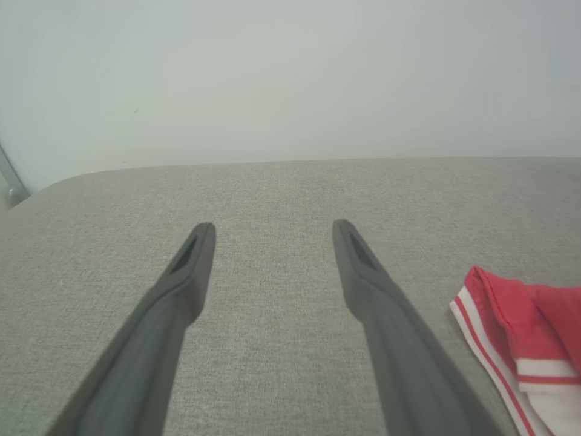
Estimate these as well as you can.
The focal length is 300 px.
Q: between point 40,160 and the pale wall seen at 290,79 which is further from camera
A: point 40,160
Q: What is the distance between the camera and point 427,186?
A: 0.353 m
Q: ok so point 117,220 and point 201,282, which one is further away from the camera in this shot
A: point 117,220
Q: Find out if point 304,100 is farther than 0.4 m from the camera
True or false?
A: true
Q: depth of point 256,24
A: 0.501 m
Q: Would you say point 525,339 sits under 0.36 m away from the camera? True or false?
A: true
